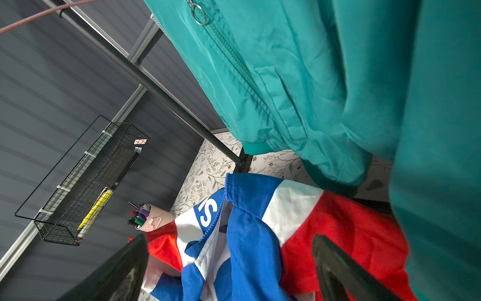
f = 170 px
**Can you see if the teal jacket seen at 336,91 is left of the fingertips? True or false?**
False.

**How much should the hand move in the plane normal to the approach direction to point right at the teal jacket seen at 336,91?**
8.0 centimetres to the right, then 6.6 centimetres up.

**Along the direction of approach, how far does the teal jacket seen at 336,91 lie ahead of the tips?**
Roughly 7.4 centimetres.

